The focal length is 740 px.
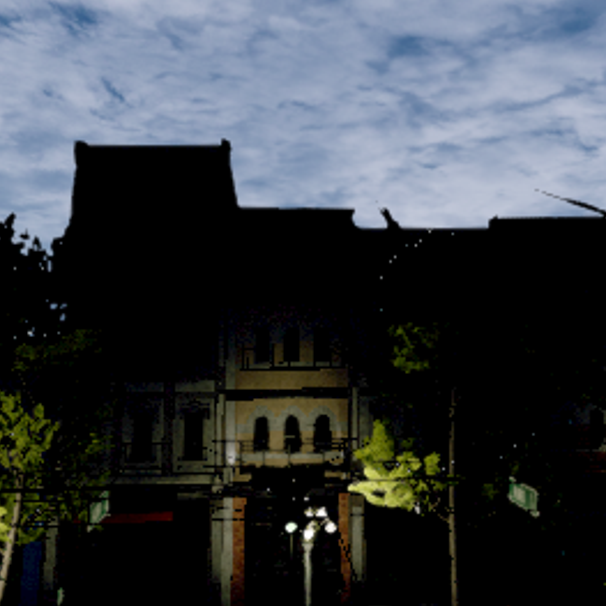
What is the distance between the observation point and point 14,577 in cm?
2473

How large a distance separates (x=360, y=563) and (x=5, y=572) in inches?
405

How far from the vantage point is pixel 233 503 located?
2506cm

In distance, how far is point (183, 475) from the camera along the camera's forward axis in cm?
2499

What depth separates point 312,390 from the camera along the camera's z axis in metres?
25.4

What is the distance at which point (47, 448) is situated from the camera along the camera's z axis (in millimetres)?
20906

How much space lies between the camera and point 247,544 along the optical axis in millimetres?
25194

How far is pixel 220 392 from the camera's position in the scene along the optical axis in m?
25.2

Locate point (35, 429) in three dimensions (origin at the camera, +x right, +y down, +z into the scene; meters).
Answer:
(-6.93, 3.03, 20.81)

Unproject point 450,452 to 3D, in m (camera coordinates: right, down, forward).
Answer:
(4.24, 3.93, 22.09)

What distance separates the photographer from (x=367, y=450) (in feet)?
74.0

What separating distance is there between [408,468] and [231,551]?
7.55 metres

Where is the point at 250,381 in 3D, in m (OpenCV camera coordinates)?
(-1.66, 2.28, 25.53)

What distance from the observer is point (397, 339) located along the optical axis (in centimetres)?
2038
